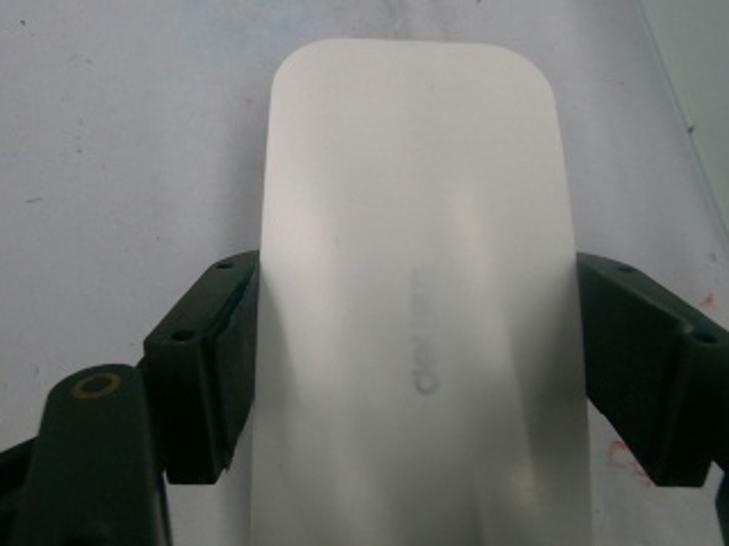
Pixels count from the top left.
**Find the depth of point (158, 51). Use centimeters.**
Approximately 13 cm.

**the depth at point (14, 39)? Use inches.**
Depth: 5 in.

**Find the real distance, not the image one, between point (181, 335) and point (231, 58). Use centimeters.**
Roughly 9 cm.

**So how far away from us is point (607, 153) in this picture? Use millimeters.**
It's roughly 134 mm from the lens.

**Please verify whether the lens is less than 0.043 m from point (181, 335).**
no

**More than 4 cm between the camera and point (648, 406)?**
yes

